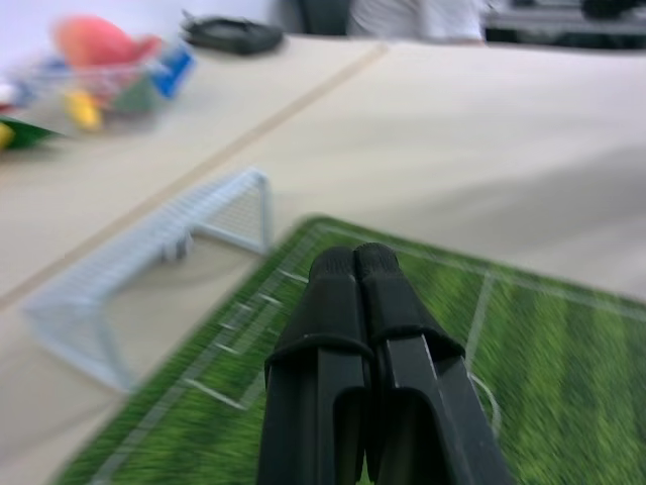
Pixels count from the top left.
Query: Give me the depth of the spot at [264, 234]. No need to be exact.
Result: Looks like 26 centimeters.
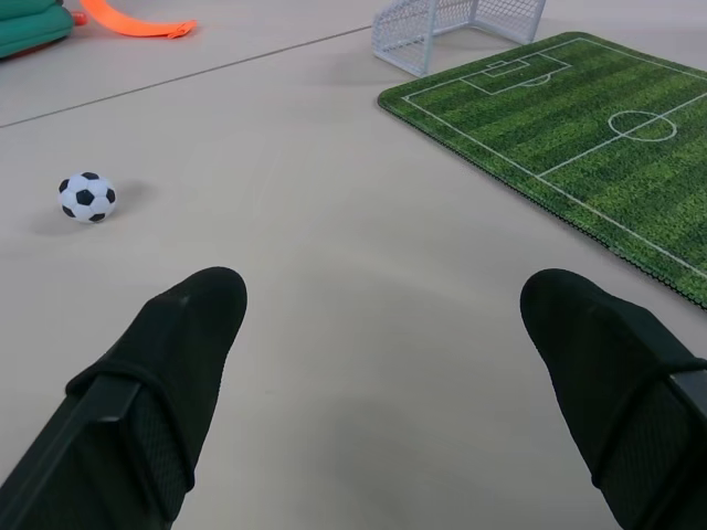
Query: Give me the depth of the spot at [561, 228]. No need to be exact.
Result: Looks like 18 centimeters.
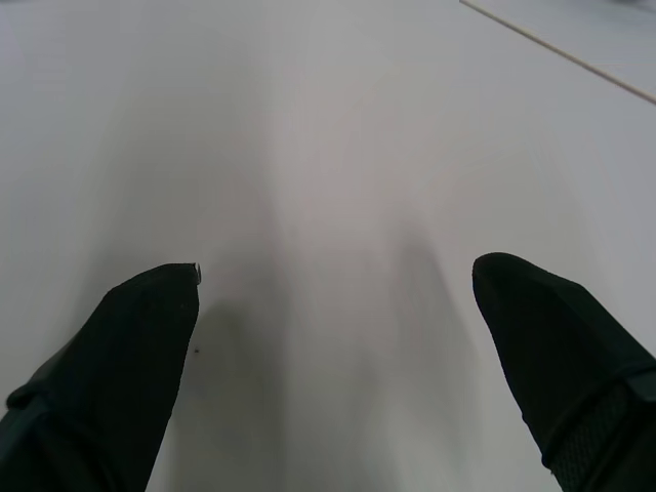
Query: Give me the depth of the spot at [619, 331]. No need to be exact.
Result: Looks like 6 centimeters.
